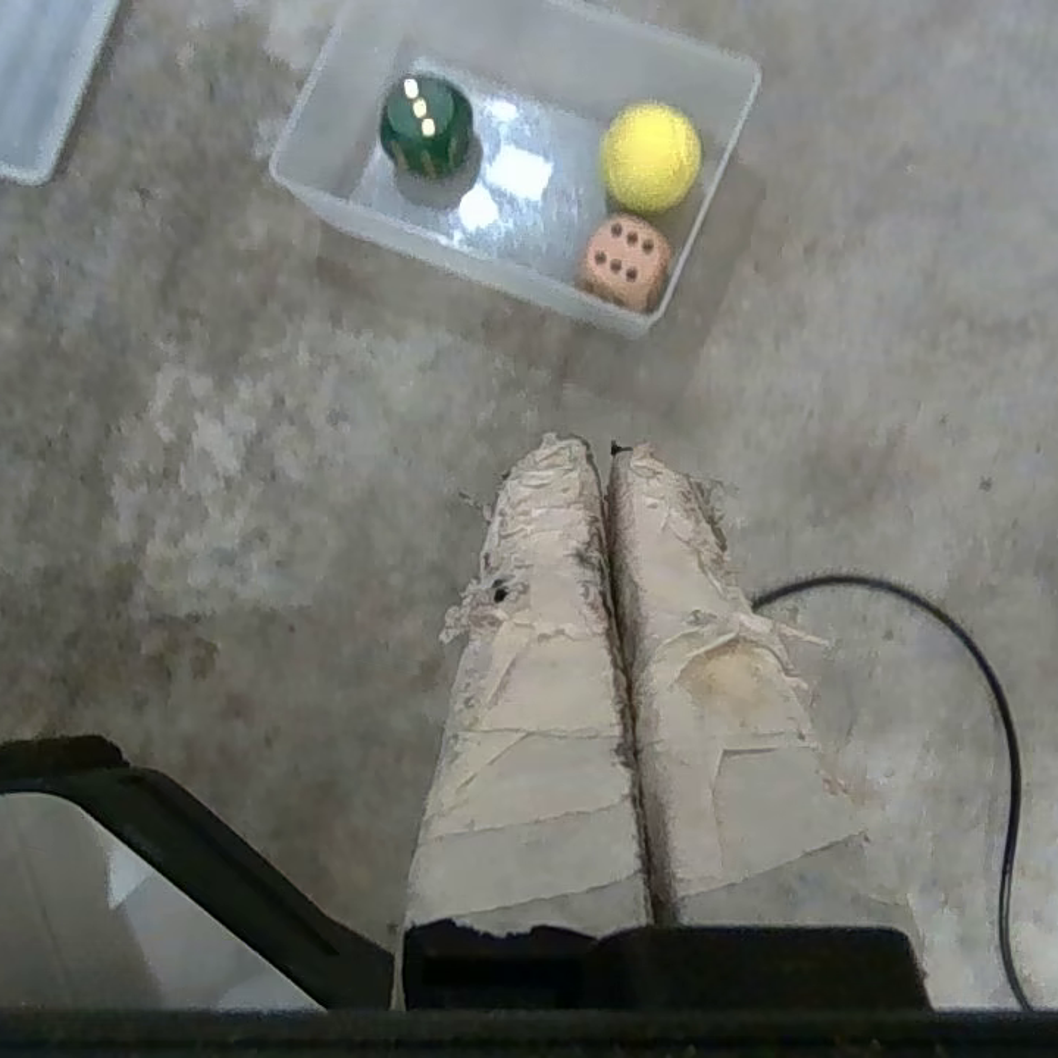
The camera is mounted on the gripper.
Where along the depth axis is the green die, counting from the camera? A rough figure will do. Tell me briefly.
The camera is separated from the green die by 24 in.

